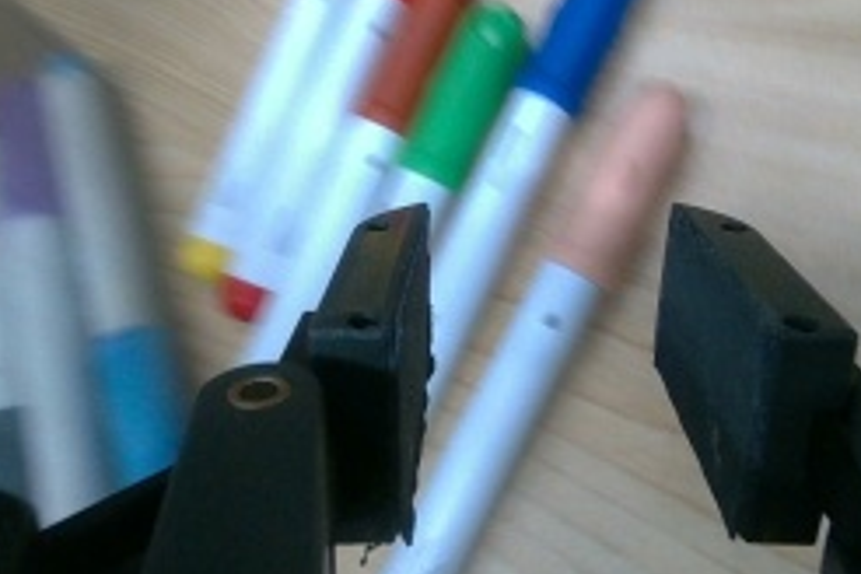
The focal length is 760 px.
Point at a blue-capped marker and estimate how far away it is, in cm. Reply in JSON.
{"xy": [547, 99], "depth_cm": 17.3}
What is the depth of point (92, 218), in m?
0.20
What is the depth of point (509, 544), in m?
0.17
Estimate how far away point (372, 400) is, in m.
0.08
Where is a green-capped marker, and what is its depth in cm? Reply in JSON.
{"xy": [481, 64], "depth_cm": 18.1}
